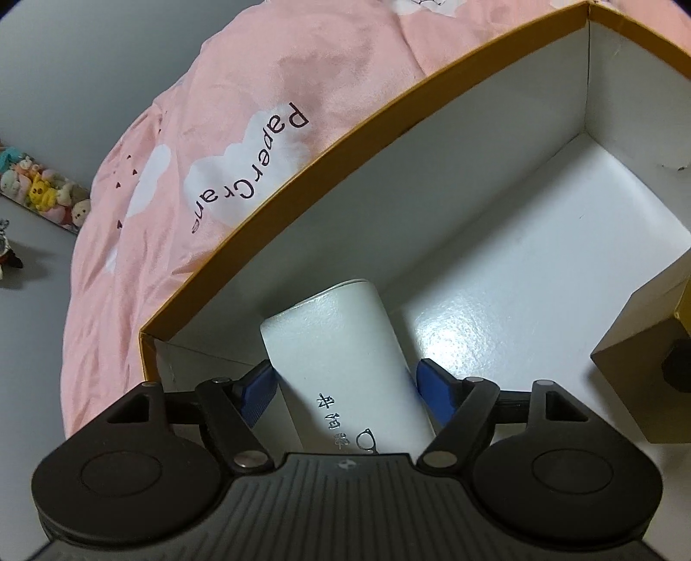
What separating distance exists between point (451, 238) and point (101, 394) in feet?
1.364

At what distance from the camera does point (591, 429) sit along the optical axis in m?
0.055

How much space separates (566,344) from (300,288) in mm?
149

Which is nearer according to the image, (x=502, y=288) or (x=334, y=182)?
(x=334, y=182)

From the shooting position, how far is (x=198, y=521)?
39 mm

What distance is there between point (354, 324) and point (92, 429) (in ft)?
0.356

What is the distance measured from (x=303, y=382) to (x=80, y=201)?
1978mm

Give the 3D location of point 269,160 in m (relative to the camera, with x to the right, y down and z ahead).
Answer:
(-0.068, -0.114, 0.264)

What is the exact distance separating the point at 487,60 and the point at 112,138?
1928 millimetres

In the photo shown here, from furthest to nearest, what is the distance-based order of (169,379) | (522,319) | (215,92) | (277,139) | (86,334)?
(86,334) → (215,92) → (277,139) → (522,319) → (169,379)

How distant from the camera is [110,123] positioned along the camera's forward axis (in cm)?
120.7

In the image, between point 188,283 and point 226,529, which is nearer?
point 226,529

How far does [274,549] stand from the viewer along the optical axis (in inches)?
1.37

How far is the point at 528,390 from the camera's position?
150 millimetres

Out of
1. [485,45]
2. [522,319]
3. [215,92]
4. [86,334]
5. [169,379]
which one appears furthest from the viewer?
[86,334]

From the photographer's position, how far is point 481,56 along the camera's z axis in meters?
0.096

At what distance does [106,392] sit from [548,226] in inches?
17.84

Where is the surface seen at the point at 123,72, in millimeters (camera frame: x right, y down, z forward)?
(-1123, -1090, 1043)

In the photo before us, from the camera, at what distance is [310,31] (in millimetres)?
237

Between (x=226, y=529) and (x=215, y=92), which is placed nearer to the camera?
(x=226, y=529)

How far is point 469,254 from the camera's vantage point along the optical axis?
187mm

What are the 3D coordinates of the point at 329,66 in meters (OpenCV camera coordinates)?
(-0.015, -0.198, 0.236)

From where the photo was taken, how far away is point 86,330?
350mm
